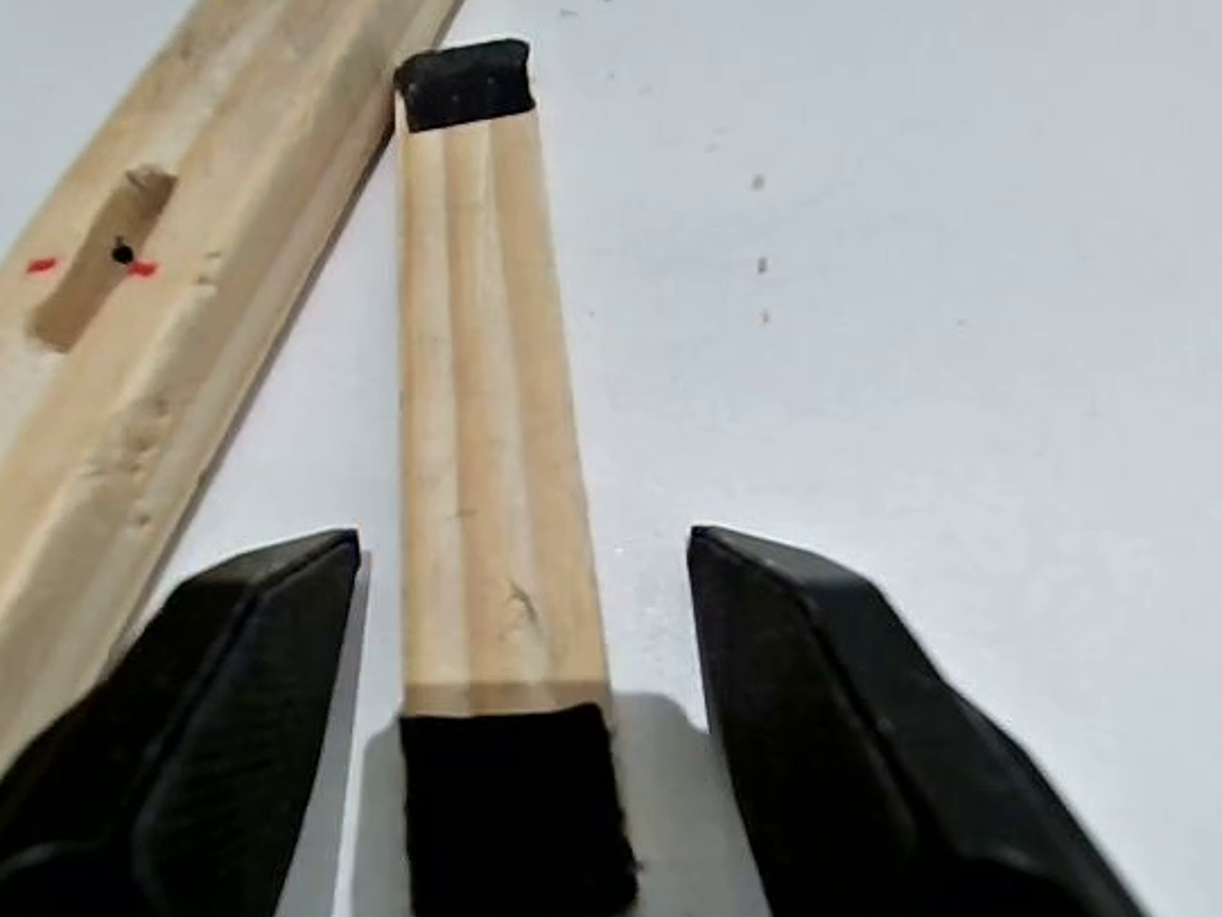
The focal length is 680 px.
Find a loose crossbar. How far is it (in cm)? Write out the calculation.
Position in the image: (491, 376)
Edges: (401, 493), (581, 477)
Apparent size = sqrt((581 - 401)^2 + (493 - 477)^2) = 181 px
True size ≈ 2.5 cm
Distance = focal length * true size / apparent size = 680 * 2.5 / 181 = 9.4 cm
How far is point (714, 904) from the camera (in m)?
0.080
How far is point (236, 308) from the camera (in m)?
0.102
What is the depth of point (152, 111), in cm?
11.2
